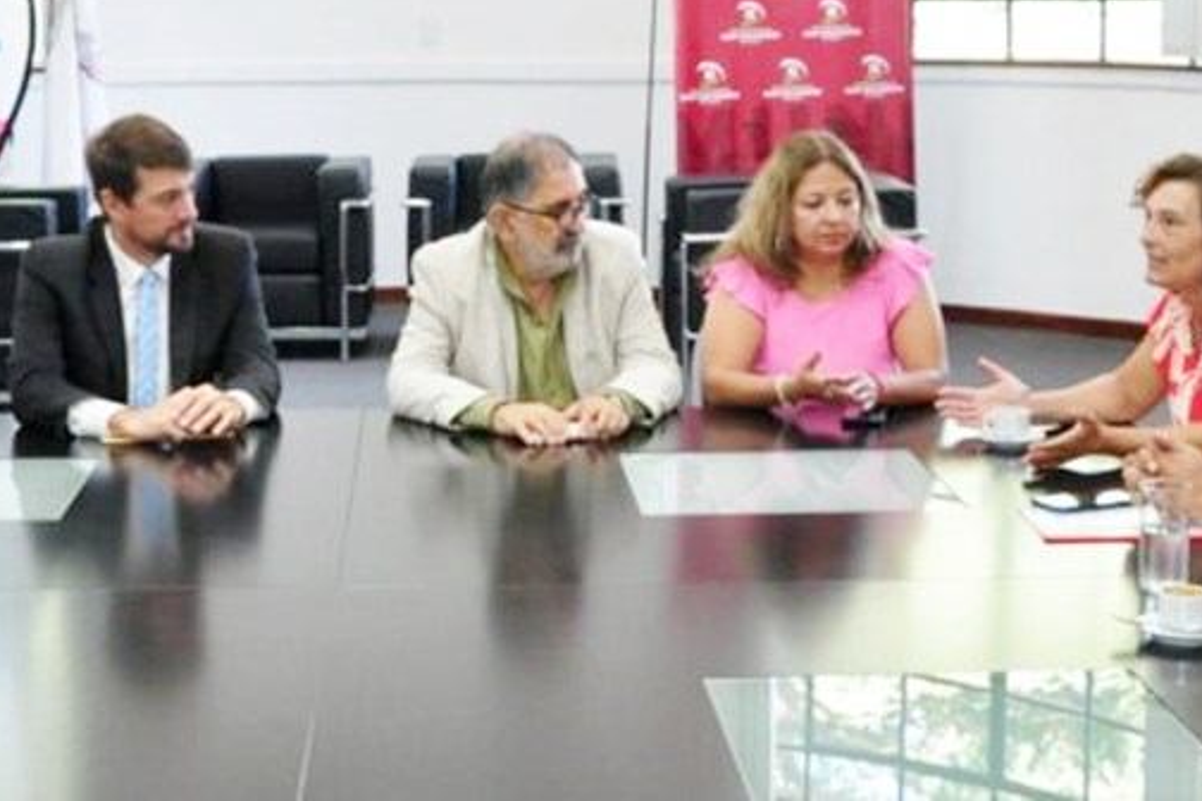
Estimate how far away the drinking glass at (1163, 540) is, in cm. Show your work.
Endpoints: (1150, 480), (1150, 615)
Physical size ≈ 16.6 cm
Apparent size = 615 - 480 = 135 px
Focal length ≈ 2380 px
Distance = focal length · physical size / apparent size = 2380 · 16.6 / 135 = 292.7 cm
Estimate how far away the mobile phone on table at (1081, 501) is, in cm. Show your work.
Endpoints: (1029, 503), (1133, 498)
Physical size ≈ 15.4 cm
Apparent size = √((1133 - 1029)² + (503 - 498)²) = 104 px
Distance = focal length · physical size / apparent size = 2380 · 15.4 / 104 = 352.4 cm
